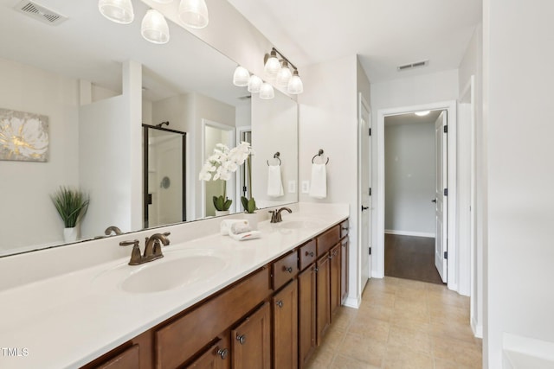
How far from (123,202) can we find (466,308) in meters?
3.00

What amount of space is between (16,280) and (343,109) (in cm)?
246

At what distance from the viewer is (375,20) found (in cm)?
195

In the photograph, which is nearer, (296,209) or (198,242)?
(198,242)

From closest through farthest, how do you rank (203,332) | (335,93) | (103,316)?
1. (103,316)
2. (203,332)
3. (335,93)

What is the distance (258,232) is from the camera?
1.54 meters

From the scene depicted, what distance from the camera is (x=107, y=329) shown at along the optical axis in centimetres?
57

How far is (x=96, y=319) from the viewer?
620 millimetres

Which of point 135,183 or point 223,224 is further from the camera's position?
point 223,224

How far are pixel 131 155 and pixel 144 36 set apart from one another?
585mm

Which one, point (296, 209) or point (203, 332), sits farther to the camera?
point (296, 209)

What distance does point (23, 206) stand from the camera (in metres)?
0.87

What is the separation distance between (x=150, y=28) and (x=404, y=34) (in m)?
1.98

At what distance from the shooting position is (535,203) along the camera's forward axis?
951mm

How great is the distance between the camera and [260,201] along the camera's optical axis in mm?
2193

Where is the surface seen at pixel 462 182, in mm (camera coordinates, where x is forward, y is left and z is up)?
(2639, -1911, 18)

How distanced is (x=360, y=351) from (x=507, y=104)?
174cm

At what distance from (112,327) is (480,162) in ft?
8.07

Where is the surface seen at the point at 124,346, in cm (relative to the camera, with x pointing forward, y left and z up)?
(58, 35, -37)

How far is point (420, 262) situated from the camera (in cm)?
371

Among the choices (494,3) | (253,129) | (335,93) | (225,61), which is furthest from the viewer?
(335,93)

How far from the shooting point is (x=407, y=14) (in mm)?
1887

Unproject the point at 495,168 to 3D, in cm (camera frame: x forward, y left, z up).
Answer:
(100, -85, 6)
